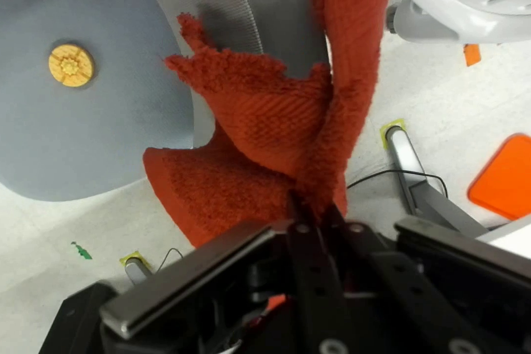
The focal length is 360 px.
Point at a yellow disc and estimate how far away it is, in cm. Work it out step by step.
Pixel: (71, 65)
Endpoints: (71, 44), (71, 87)
Size in pixels = 87 − 44 = 43 px
Physical size ≈ 7.4 cm
Depth = focal length × physical size ÷ size in pixels = 360 × 7.4 ÷ 43 = 62.0 cm
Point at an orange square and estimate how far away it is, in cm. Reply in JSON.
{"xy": [520, 177], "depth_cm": 131.6}
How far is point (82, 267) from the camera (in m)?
1.38
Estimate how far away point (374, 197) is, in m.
1.30
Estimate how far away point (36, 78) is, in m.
0.66
